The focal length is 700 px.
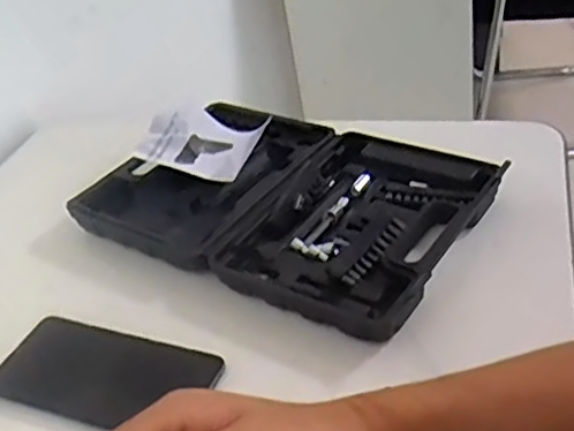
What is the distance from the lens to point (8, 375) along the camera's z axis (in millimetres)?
532

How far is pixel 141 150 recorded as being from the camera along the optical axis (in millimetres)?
683

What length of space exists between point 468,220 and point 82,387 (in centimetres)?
32.3

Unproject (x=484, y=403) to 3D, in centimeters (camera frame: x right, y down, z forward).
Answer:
(10.2, 9.8, 35.7)

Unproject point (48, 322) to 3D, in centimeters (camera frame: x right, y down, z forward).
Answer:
(-18.3, 8.2, 56.1)

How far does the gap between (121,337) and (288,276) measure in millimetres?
133

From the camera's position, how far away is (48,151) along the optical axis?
74.5 centimetres

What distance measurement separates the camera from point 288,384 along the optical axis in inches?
19.39

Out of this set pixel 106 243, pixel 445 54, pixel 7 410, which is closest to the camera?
pixel 7 410

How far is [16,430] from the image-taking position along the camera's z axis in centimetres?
50.0

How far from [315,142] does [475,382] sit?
0.370 m

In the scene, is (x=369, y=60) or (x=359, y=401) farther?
(x=369, y=60)

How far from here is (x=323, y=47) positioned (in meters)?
1.454

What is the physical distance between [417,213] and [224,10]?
0.929 metres

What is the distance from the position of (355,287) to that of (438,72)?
99.6cm

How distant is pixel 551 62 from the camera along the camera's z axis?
2.180m

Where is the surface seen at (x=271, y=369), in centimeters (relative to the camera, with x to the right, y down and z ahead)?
(-1.1, 11.0, 50.4)

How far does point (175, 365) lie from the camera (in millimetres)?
511

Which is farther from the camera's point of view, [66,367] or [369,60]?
[369,60]

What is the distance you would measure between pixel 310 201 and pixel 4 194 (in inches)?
11.71

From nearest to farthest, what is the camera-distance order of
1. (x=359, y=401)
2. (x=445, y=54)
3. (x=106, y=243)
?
(x=359, y=401)
(x=106, y=243)
(x=445, y=54)

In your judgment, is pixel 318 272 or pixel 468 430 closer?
pixel 468 430

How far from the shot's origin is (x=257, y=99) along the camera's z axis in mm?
1516
